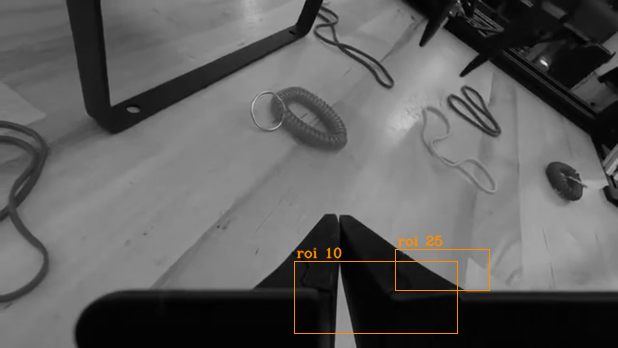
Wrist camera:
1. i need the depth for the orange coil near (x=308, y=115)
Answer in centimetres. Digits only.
22.7
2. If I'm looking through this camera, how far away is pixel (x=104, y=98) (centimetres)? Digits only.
13.7
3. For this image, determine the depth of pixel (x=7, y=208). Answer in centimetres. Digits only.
11.8
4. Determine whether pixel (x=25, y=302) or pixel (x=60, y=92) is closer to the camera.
pixel (x=25, y=302)
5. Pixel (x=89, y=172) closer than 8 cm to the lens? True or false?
false
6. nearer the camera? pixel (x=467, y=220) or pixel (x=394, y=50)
pixel (x=467, y=220)
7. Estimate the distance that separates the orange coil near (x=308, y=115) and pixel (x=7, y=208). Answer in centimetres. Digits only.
16.7
